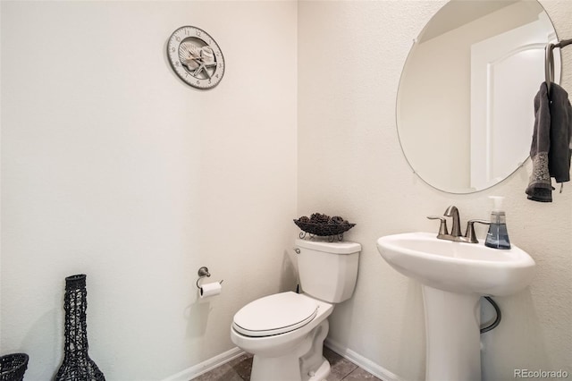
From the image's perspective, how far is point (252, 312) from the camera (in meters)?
1.27

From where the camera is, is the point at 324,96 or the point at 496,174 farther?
the point at 324,96

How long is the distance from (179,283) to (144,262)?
220 millimetres

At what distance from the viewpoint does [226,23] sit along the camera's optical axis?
1531 millimetres

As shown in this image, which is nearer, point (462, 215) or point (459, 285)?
point (459, 285)

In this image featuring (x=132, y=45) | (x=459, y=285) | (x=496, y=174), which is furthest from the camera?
(x=132, y=45)

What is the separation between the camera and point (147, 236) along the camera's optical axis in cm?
126

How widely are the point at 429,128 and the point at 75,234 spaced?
171cm

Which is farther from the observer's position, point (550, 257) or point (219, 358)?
point (219, 358)

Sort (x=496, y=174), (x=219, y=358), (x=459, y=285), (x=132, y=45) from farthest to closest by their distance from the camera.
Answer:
(x=219, y=358) → (x=132, y=45) → (x=496, y=174) → (x=459, y=285)

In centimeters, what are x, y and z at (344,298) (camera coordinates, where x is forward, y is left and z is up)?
(145, -34, -62)

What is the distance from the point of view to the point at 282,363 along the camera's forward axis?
121 centimetres

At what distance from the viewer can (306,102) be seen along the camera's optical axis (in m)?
1.82

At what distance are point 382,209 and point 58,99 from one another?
1606 mm

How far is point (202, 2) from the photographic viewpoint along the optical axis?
4.68 feet

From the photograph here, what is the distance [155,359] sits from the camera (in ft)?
4.20

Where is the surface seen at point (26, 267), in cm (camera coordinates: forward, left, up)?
(100, 104, -31)

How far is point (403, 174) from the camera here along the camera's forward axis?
1.29 meters

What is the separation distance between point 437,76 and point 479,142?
0.38m

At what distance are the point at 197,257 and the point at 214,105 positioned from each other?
0.89m

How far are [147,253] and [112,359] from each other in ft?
1.61

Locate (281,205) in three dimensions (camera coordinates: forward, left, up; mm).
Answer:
(1810, 36, -107)

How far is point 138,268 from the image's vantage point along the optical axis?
1240mm
